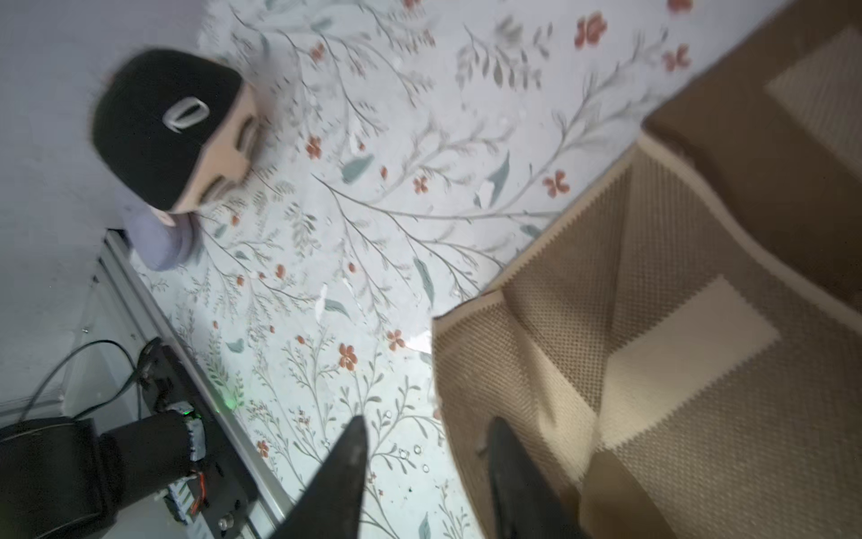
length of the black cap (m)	0.10
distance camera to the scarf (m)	0.14
